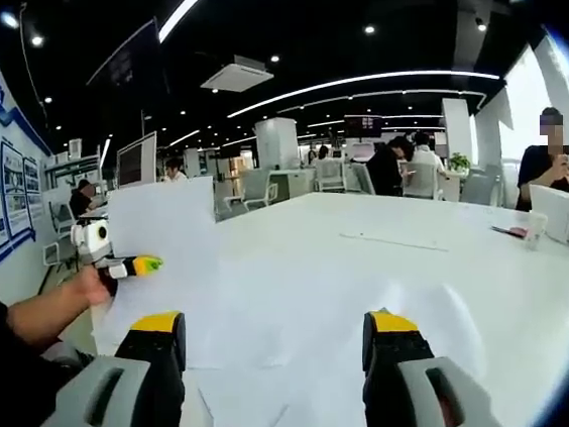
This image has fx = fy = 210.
The extra depth of the spot at pixel (291, 136) over the spot at pixel (389, 344) is 19.2ft.
Comparing how far the spot at pixel (418, 70) and the spot at pixel (197, 298) are from the camera, the farther is the spot at pixel (418, 70).
The distance from the spot at pixel (401, 100) to the spot at pixel (197, 298) is 21.2ft.
